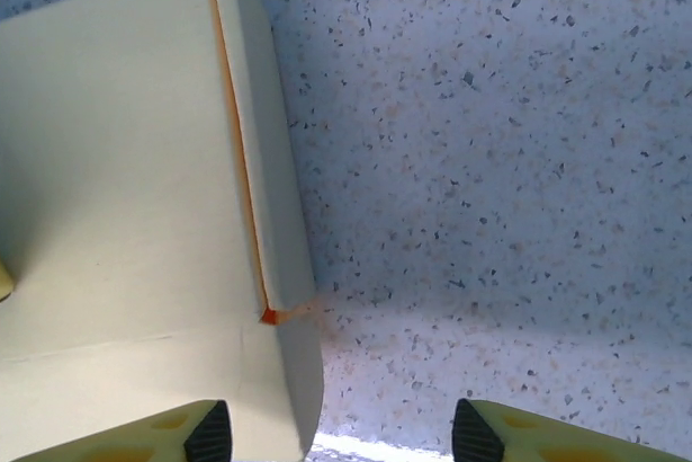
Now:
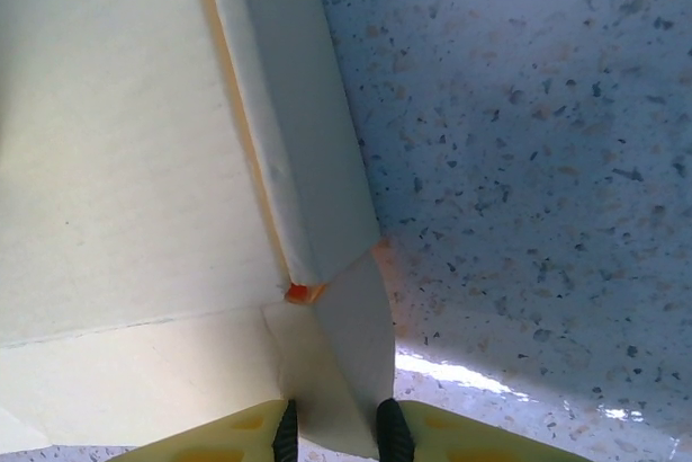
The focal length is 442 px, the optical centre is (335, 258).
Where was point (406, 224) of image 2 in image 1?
[329, 312]
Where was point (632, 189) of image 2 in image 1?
[460, 293]
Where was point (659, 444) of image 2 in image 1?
hidden
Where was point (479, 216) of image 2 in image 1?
[375, 307]
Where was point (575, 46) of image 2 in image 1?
[425, 211]
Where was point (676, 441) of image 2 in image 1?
hidden
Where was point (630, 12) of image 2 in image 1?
[450, 197]
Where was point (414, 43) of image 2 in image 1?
[334, 200]
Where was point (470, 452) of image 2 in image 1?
on the gripper
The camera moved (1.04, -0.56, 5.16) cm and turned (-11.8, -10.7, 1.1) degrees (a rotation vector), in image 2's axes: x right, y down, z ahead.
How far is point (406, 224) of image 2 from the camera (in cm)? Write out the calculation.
Match in image 1: (329, 312)
Lens distortion: small
With the camera's turn undone = (329, 312) rotated by (11.8, 10.7, -1.1) degrees = (413, 220)
Shift in x = 413 − 406 = 7 px, too small to triangulate
Depth by eye ≈ 10.6 cm
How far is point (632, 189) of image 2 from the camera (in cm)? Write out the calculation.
Match in image 1: (460, 293)
Lens distortion: small
With the camera's turn undone = (460, 293) rotated by (11.8, 10.7, -1.1) degrees = (556, 197)
Shift in x = 556 − 632 = -76 px
Pixels from centre = 556 − 335 = 221 px
Depth = (focal length × move right − pixels from centre × move ahead) / shift = (442 × 1.04 − 221 × 5.16) / (-76) = (459.68 − 1140.36) / (-76) = -680.68 / (-76) = 9.0 cm
